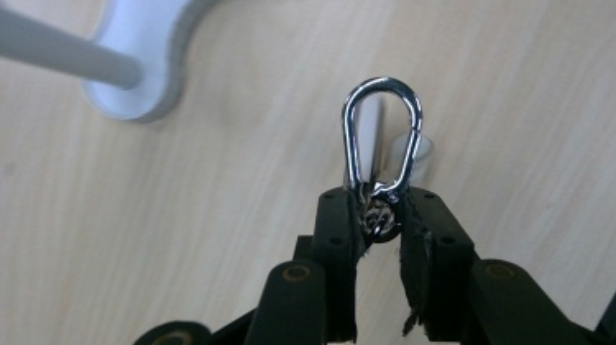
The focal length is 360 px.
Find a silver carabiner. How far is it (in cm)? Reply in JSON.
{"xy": [385, 193], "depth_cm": 11.1}
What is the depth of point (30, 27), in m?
0.15
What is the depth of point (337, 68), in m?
0.21
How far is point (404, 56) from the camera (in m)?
0.21
